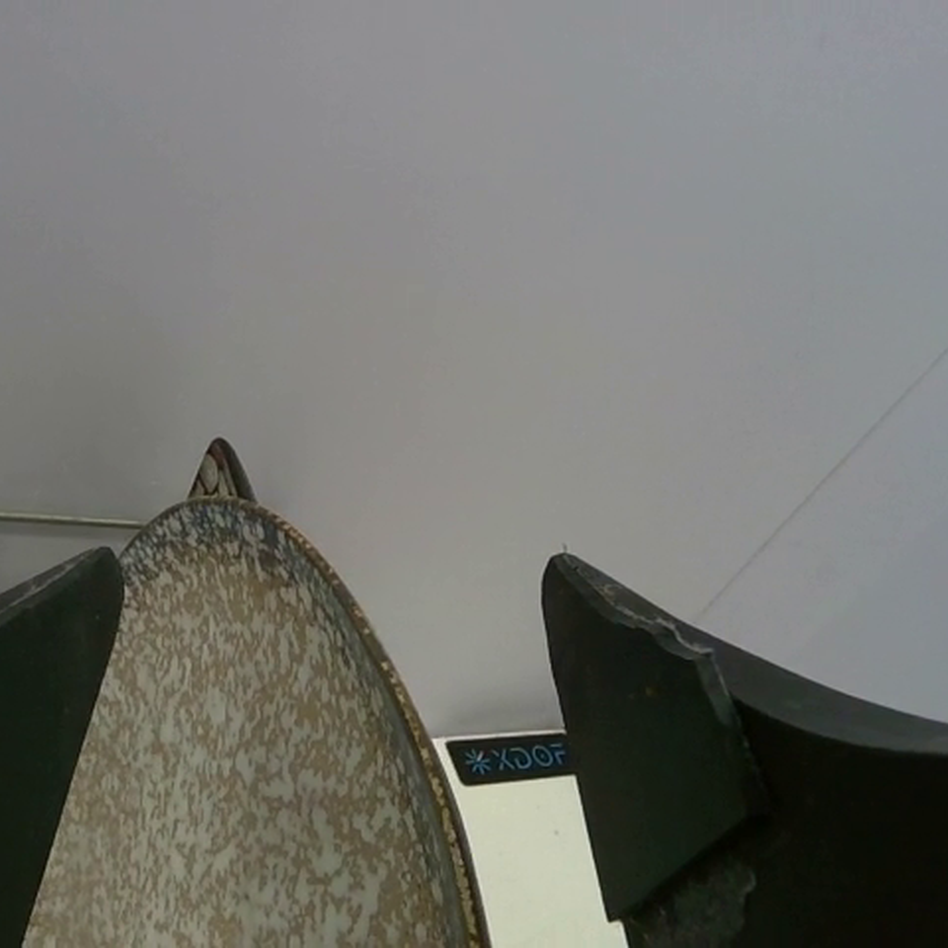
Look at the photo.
Question: How far is the speckled plate near (263, 800) from the end of the gripper fingers? Round it.
Answer: 6 cm.

